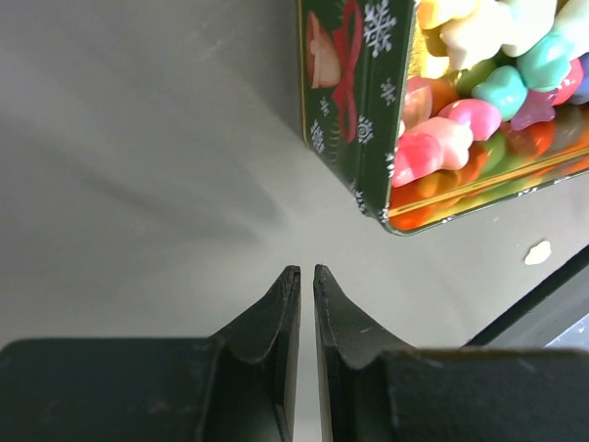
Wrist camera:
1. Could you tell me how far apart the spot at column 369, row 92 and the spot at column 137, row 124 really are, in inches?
2.8 inches
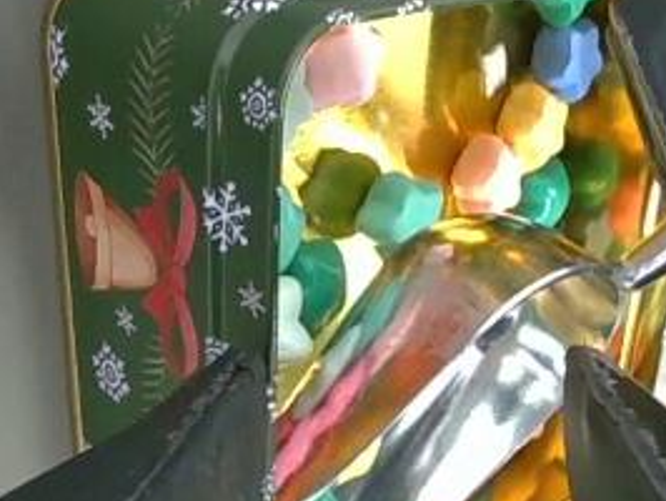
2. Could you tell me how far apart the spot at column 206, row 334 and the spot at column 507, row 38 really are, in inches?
5.5 inches
